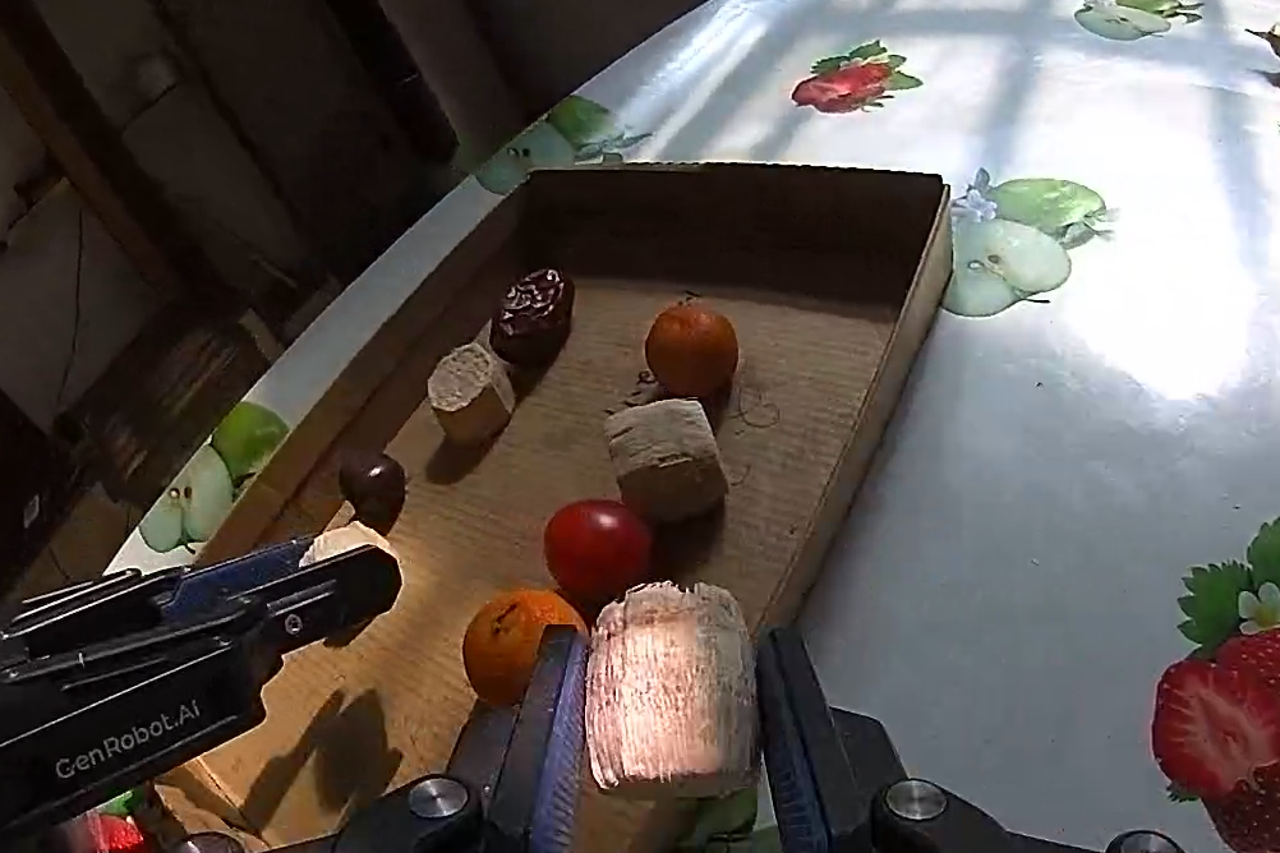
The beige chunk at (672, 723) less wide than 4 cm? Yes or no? Yes
